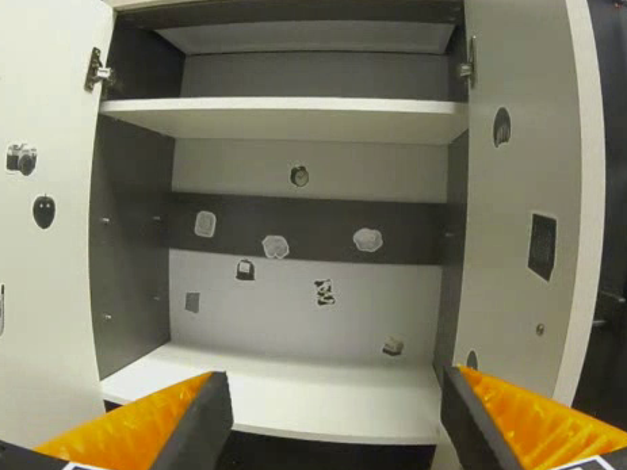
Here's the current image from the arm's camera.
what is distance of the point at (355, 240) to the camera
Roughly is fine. about 69 cm
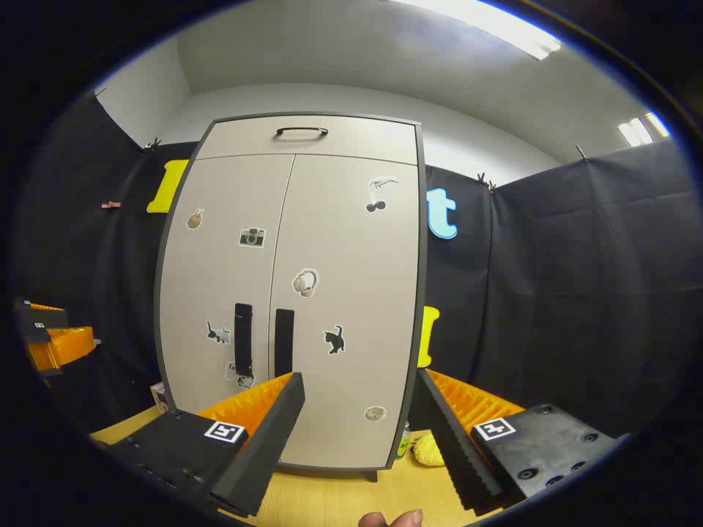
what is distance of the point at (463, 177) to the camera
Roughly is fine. about 109 cm
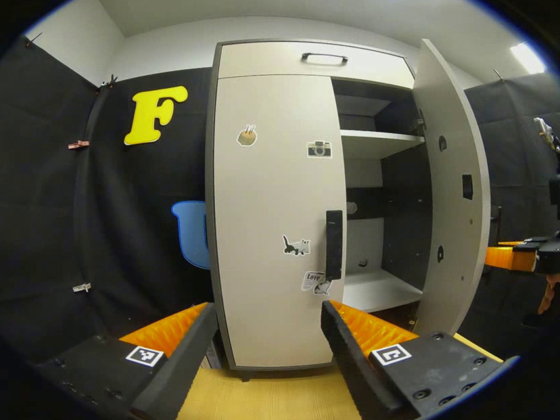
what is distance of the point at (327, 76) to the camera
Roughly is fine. about 41 cm
